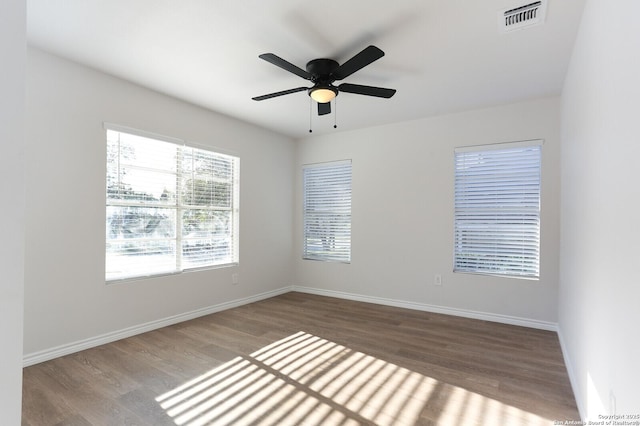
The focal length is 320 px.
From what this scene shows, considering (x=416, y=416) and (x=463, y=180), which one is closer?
(x=416, y=416)

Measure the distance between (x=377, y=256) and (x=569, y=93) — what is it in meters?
2.98

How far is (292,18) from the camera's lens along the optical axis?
232cm

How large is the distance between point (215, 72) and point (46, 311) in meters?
2.67

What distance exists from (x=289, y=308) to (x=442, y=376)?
96.4 inches

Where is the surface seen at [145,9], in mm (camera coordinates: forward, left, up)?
(2227, 1224, 1427)

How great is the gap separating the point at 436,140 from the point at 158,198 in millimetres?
3673

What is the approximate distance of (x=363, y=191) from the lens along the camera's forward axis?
5.02m

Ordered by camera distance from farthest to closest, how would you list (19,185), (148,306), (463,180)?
(463,180) > (148,306) > (19,185)

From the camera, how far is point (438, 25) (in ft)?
7.80

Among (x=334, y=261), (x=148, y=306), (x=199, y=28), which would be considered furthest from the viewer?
(x=334, y=261)

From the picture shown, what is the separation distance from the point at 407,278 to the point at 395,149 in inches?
74.9

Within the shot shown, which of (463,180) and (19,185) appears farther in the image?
(463,180)

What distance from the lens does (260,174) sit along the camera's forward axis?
5.07 meters

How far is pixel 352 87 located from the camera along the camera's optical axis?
281cm

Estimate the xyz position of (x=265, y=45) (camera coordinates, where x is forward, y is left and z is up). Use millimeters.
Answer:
(2660, 457, 1403)

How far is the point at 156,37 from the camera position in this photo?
256 cm

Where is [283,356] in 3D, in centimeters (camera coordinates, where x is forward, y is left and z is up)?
(295, 34, -133)

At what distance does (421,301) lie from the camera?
14.7 feet

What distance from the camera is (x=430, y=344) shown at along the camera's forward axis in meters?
3.23

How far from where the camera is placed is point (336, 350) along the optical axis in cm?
309

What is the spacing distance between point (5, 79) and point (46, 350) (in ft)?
9.65

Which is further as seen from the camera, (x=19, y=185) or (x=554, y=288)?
(x=554, y=288)
